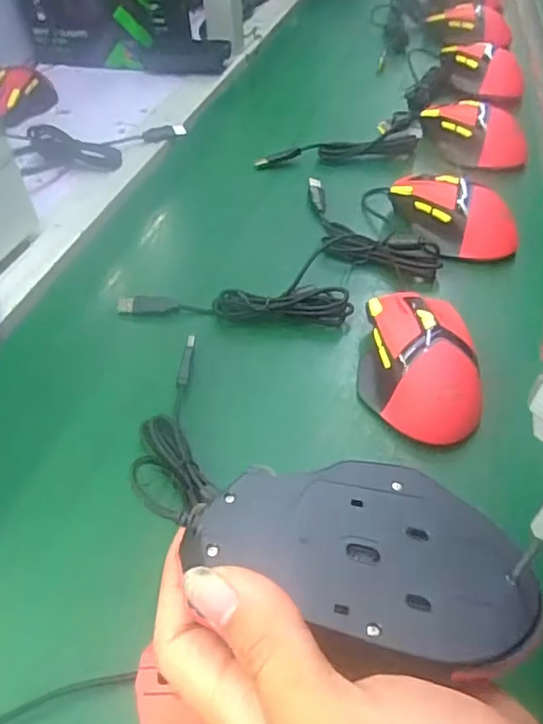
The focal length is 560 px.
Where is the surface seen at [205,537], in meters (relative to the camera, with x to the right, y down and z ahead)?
(-0.022, 0.059, 0.187)

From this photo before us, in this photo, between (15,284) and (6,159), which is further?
(15,284)

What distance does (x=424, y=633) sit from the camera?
16.8 centimetres

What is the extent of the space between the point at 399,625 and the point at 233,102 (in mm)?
672

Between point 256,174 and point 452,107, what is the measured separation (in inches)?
8.55

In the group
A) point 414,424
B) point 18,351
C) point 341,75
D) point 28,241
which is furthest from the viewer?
point 341,75

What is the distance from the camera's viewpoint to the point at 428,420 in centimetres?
33.4

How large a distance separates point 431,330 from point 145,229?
302 millimetres

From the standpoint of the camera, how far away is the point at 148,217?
1.750 feet

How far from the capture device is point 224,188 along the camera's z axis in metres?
0.573

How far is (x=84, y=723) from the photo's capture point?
0.823 ft

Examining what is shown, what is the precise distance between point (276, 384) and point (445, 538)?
0.199 m

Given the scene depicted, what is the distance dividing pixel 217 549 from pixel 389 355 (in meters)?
0.205

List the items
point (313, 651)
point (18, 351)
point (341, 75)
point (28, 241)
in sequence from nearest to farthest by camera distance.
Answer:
point (313, 651)
point (18, 351)
point (28, 241)
point (341, 75)

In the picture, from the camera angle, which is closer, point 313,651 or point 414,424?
point 313,651

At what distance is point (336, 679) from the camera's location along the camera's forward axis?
0.142 metres

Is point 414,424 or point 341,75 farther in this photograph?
point 341,75

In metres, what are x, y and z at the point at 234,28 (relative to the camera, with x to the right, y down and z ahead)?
(-0.054, -0.484, 0.814)

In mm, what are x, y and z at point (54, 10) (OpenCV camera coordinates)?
(-299, -485, 774)

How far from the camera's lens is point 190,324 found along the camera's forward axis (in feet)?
1.369

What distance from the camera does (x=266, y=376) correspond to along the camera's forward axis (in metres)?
0.385

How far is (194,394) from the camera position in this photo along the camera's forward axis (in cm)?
36.2

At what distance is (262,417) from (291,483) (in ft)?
0.513
